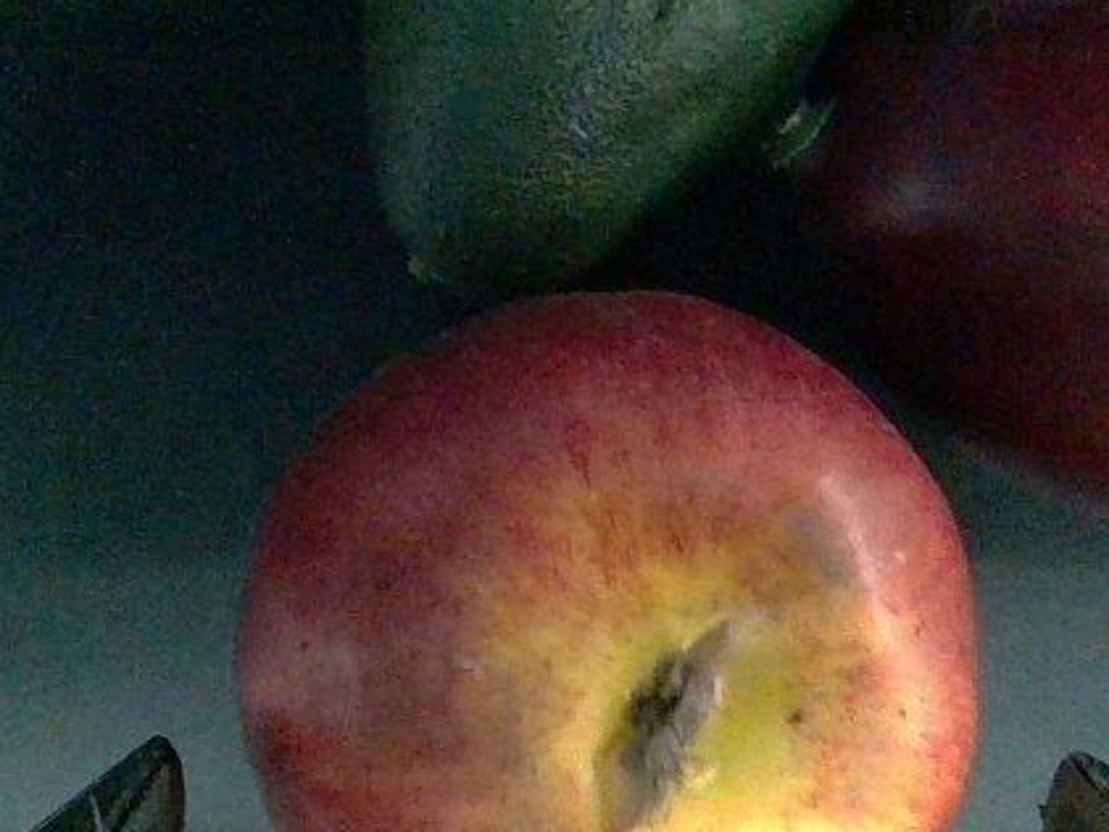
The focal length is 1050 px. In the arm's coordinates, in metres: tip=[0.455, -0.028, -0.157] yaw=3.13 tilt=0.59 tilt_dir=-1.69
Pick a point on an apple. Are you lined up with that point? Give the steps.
Apple: pixel (607, 656)
Where the gripper would land: (609, 785)
Offset right in the image ≈ -0.004 m
Offset up in the image ≈ 0.013 m
Image right, in the arm's axes = (cos(yaw), sin(yaw)) = (cos(3.13), sin(3.13)) = (-1.000, 0.012)
Image up, in the arm's axes = (-sin(yaw), cos(yaw)) = (-0.012, -1.000)
Move = offset right * image right + offset up * image up = -0.004 * (-1.000, 0.012) + 0.013 * (-0.012, -1.000) = (0.004, -0.013) m
New position = tip + move = (0.455, -0.028) + (0.004, -0.013) = (0.459, -0.041) m
Distance to move = sqrt(0.004^2 + (-0.013)^2) = 0.014 m
Lined up (within 0.02 m)? 0.014 < 0.02, so yes
